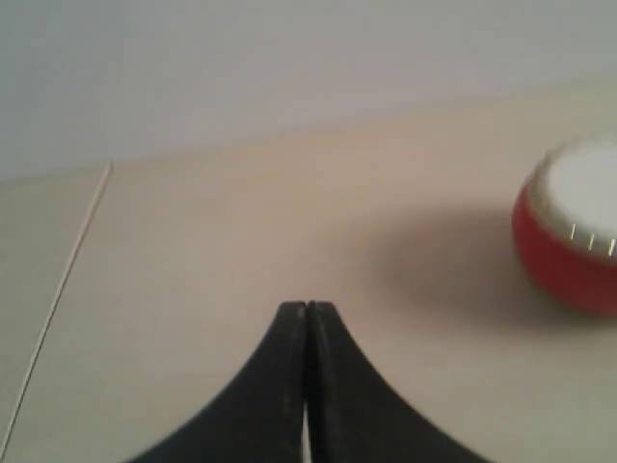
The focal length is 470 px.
tcp to the drum at (x=564, y=216) along the approach axis, how far
A. 12.1 inches
B. 5.0 inches
C. 7.8 inches

C. 7.8 inches

Where does the drum at (x=564, y=216) sit laterally compared with the fingertips?
A. 6.7 inches to the left
B. 6.7 inches to the right

B. 6.7 inches to the right

